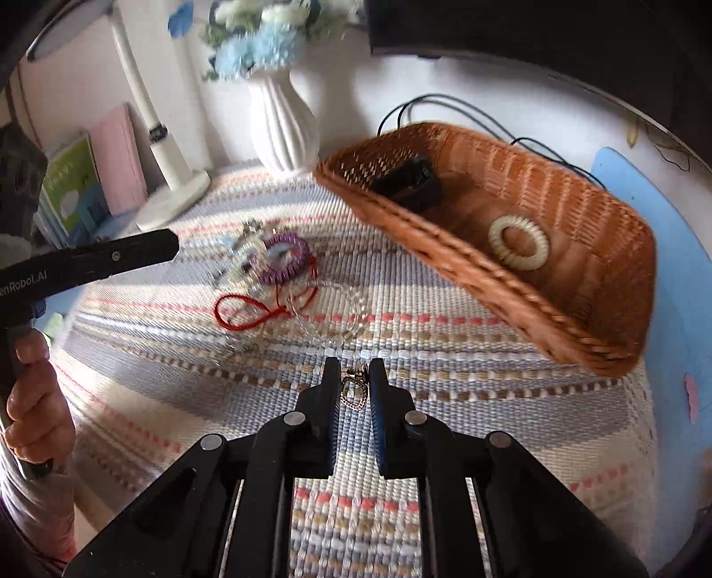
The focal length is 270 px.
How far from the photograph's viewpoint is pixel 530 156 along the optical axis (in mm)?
210

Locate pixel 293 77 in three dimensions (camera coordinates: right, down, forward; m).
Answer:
(-0.094, -0.336, 0.314)

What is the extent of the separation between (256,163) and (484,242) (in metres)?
0.39

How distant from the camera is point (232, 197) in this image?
352 millimetres

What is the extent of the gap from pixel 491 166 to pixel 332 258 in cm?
20.3

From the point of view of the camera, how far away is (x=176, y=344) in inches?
8.12

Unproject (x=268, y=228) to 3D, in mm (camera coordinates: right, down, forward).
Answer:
(-96, -75, 287)

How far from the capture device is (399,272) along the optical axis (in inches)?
8.66

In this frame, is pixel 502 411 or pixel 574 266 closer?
pixel 502 411

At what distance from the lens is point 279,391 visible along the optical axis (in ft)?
0.56

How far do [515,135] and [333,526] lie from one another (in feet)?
1.74

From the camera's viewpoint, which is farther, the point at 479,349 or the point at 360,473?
the point at 479,349

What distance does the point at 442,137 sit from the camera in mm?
277

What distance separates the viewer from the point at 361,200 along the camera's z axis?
0.18 m

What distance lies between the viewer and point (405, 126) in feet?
0.88

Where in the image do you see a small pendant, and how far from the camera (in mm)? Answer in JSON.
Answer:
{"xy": [354, 391], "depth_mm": 126}

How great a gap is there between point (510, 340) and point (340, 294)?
0.13 metres

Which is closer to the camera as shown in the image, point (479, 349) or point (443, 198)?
point (479, 349)
